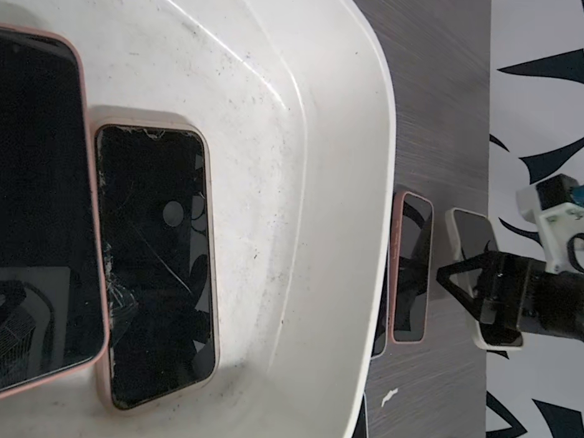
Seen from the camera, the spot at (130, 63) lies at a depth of 23 centimeters.
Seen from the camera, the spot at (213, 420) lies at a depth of 25 centimeters.
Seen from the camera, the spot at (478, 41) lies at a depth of 68 centimeters.
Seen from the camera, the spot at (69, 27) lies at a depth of 20 centimeters.
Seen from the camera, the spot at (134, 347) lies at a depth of 22 centimeters.
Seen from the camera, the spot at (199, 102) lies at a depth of 27 centimeters.
